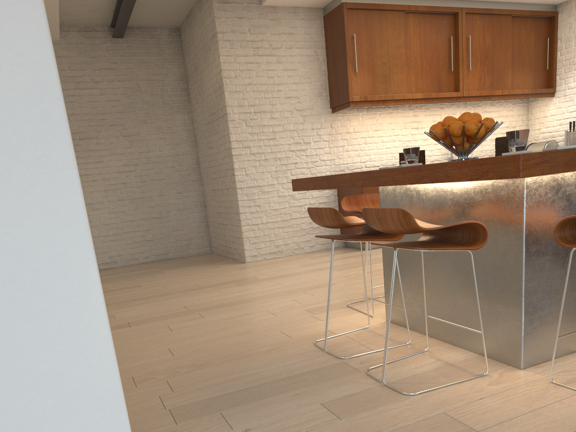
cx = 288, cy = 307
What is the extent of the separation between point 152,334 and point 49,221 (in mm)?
2230

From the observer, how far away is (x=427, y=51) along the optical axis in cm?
596

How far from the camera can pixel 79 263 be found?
1203mm

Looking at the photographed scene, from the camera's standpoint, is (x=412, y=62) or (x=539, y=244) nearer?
(x=539, y=244)

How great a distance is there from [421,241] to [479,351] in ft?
2.18

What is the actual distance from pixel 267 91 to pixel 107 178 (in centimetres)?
248

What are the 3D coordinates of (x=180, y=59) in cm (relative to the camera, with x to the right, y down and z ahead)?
(-146, -336, 664)

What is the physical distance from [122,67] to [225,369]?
17.9 feet

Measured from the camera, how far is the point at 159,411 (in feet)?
7.03

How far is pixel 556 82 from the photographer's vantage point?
6.80 m

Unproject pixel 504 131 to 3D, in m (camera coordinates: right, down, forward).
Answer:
(3.16, -2.57, 7.17)

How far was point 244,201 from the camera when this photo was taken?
227 inches

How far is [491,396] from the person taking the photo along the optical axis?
1951 mm

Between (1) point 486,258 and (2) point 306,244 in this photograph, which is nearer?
(1) point 486,258

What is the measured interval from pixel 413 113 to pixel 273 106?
200 centimetres

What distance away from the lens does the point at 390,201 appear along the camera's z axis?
280 cm

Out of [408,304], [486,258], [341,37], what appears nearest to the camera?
[486,258]

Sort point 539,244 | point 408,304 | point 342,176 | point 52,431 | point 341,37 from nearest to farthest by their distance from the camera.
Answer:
point 52,431
point 539,244
point 342,176
point 408,304
point 341,37

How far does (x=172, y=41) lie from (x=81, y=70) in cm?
125

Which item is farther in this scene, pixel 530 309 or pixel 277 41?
pixel 277 41

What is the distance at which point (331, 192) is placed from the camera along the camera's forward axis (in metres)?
6.21

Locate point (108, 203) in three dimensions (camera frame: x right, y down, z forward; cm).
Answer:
(-242, -139, 661)

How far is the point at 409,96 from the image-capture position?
5885 mm
